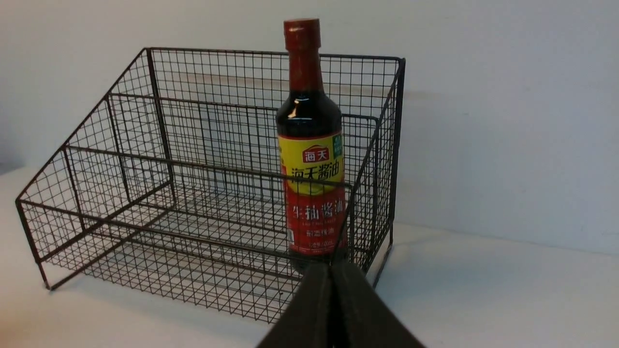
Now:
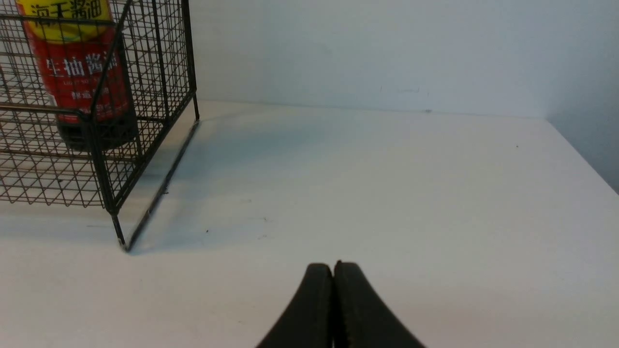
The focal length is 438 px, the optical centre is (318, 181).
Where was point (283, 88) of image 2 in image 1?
[474, 219]
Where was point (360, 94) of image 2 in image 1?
[558, 232]
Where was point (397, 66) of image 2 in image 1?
[603, 209]
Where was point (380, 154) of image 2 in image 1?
[582, 305]
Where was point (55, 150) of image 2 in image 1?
[278, 263]
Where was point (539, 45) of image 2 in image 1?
out of view
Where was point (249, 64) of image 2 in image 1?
[443, 195]
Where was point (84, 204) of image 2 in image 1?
hidden
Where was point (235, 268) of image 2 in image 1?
out of view
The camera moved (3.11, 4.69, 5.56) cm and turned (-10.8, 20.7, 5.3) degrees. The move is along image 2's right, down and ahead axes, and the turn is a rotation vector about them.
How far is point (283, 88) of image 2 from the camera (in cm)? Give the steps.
In image 1: (474, 219)
Lens distortion: small
With the camera's turn undone = (474, 219) rotated by (10.8, -20.7, -5.3) degrees = (309, 129)
Disparity in y = 129 - 88 = 41 px
Pixels from centre = 129 - 181 = -52 px
Depth = (focal length · move down - pixels from centre · move ahead) / disparity = (438 · 4.69 - (-52) · 5.56) / 41 = (2054.22 - (-289.12)) / 41 = 2343.34 / 41 = 57.2 cm
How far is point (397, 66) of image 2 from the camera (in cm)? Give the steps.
In image 1: (603, 209)
Lens distortion: small
With the camera's turn undone = (603, 209) rotated by (10.8, -20.7, -5.3) degrees = (413, 111)
Disparity in y = 111 - 66 = 45 px
Pixels from centre = 111 - 181 = -70 px
Depth = (focal length · move down - pixels from centre · move ahead) / disparity = (438 · 4.69 - (-70) · 5.56) / 45 = (2054.22 - (-389.2)) / 45 = 2443.42 / 45 = 54.3 cm
